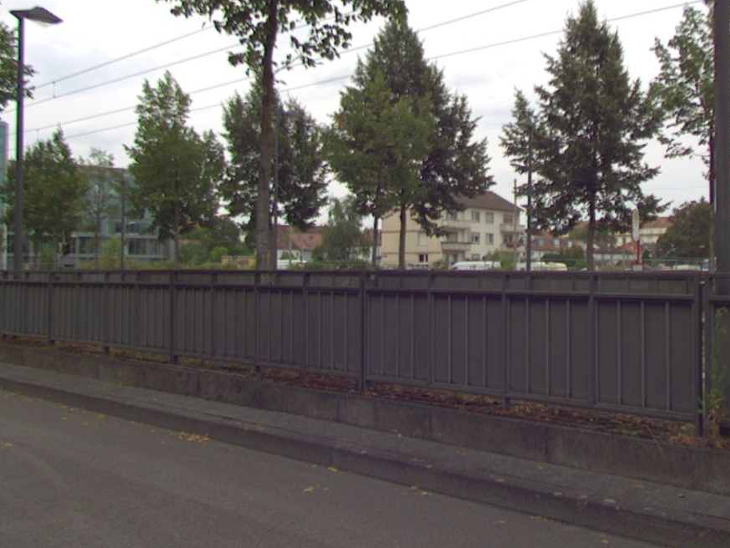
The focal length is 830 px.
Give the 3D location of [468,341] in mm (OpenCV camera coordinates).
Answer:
(754, 468, 5966)

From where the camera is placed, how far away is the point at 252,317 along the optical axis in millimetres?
7784

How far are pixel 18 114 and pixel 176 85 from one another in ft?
62.9

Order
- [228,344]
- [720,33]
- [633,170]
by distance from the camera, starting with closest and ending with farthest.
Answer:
[720,33] → [228,344] → [633,170]

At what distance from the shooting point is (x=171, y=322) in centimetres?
869

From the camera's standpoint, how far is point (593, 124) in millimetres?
29415

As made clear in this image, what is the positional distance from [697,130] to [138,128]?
20765 mm

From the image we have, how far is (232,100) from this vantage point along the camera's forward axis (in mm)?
43965

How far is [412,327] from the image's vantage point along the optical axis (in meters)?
6.33

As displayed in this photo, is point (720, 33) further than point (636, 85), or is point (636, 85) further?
point (636, 85)

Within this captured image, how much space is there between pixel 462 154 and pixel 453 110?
7.10 ft

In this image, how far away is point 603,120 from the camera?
94.6ft

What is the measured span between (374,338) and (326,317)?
58cm

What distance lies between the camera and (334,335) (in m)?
7.00

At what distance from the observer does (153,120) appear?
30.1 meters

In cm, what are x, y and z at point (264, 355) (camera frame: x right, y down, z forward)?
(-89, 71, 762)

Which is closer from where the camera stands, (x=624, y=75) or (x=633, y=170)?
(x=624, y=75)

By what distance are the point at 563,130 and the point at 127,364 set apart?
24768 mm

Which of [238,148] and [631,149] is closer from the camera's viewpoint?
[631,149]

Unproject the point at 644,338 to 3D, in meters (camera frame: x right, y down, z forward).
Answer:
(1.71, 0.38, 4.98)

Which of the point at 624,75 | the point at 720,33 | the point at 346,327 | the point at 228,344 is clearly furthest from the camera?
the point at 624,75

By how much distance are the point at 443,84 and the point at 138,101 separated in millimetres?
14595

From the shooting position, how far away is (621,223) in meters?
31.0
